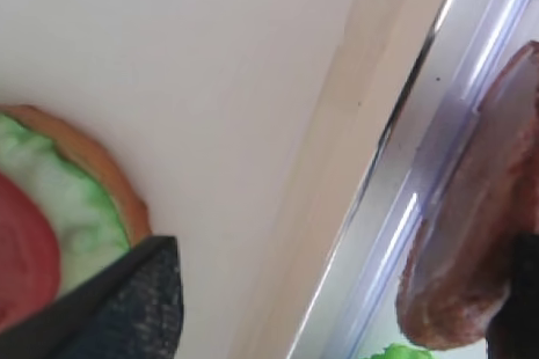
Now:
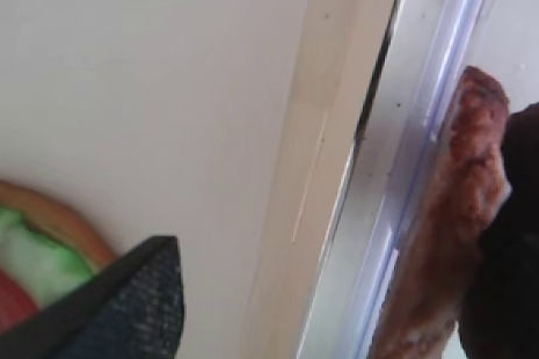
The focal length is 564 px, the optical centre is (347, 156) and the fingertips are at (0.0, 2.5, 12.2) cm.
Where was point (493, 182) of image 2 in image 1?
out of view
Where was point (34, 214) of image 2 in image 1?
[64, 143]
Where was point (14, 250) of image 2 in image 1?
[41, 175]
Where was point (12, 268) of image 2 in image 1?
[36, 192]
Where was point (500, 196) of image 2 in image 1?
out of view
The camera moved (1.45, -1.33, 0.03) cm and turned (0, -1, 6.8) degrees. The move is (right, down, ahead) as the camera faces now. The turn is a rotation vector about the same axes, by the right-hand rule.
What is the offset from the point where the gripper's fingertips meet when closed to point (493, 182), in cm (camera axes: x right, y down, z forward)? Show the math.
Match in image 1: out of view, so can't triangulate
Depth ≈ 11.8 cm
Right of the camera = (x - centre x) × depth / focal length = (493 - 347) × 11.8 / 564 = 3.1 cm
Down from the camera = (y - centre y) × depth / focal length = (182 - 156) × 11.8 / 564 = 0.5 cm
Offset = (right, down, depth) - fingertips = (3.1, 0.5, 11.8) - (0.0, 2.5, 12.2) = (3.1, -2.0, -0.4) cm
Between the fingers? no
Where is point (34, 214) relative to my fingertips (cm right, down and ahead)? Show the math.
Match in image 1: (64, 143)
Lens distortion: small
Corrected for the turn = (64, 143) rotated by (0, 1, -6.8) degrees = (77, 176)
Shift in x = 77 - 34 = 43 px
Pixels from centre = 77 - 347 = -270 px
Depth = (focal length × move right - pixels from centre × move ahead) / shift = (564 × 1.45 - (-270) × 0.03) / 43 = (817.8 - (-8.1)) / 43 = 825.9 / 43 = 19.2 cm
Right of the camera ≈ -10.5 cm
Down from the camera ≈ 2.0 cm
Offset = (right, down, depth) - fingertips = (-10.5, 2.0, 19.2) - (0.0, 2.5, 12.2) = (-10.5, -0.5, 7.0) cm
Between the fingers? no
